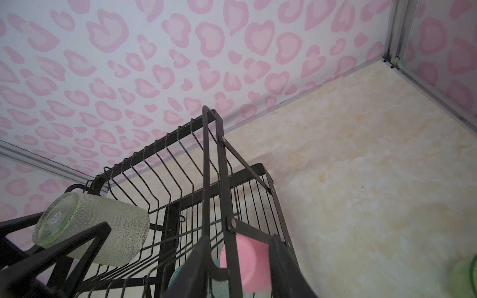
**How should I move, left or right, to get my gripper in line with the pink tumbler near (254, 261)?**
Right.

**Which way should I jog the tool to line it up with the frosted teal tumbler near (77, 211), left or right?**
Left.

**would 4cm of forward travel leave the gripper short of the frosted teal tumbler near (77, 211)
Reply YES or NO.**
YES.

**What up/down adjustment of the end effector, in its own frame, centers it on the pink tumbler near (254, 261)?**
13.7cm down.

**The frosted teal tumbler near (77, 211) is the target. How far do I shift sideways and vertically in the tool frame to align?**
17.1cm left, then 4.9cm down.

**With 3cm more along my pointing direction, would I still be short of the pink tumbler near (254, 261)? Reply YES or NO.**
YES.

